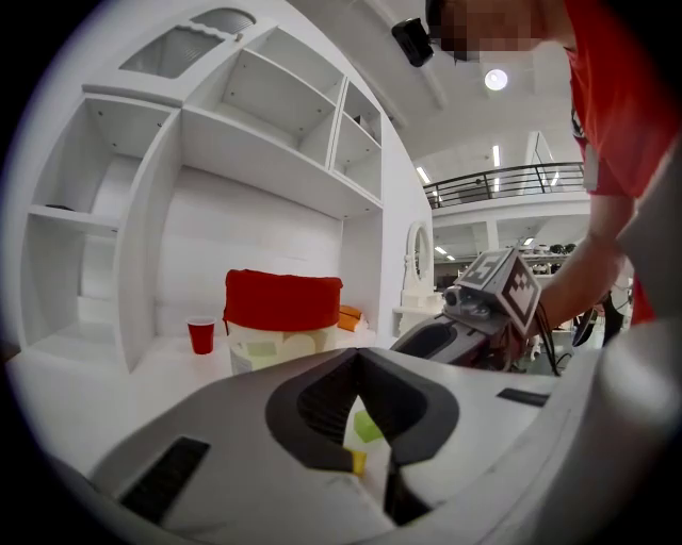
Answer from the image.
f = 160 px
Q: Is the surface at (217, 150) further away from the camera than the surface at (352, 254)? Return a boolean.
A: false
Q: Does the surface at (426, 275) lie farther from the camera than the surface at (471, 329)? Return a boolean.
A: true
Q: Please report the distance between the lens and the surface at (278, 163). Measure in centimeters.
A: ~35.8 centimeters
